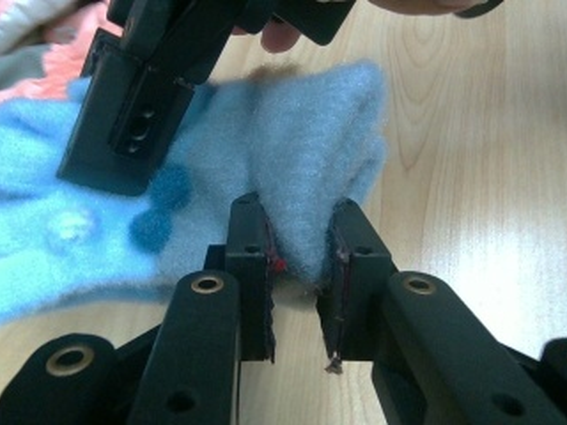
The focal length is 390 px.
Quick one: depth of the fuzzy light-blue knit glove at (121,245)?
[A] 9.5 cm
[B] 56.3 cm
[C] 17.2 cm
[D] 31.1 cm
[A]
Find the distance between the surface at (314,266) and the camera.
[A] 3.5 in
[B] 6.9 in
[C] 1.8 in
[A]
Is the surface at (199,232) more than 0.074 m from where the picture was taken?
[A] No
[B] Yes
[B]
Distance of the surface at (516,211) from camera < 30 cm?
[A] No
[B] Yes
[B]
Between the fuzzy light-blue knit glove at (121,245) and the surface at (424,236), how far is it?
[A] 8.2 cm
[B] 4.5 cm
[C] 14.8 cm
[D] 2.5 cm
[C]
